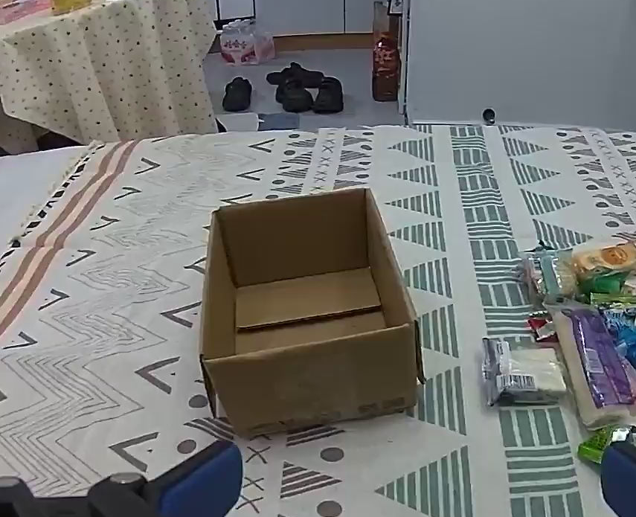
In camera coordinates, the point at 210,413 has a depth of 45.0 cm.
The distance from the point at 364,403 to the point at 173,153 is 63.7 cm.
From the camera's viewpoint, the farther of the point at 364,403 and the point at 97,44 is the point at 97,44.
The depth of the point at 354,135 is 88.7 cm.
The distance between the camera and the point at 192,110 comes out to 118.1 cm.
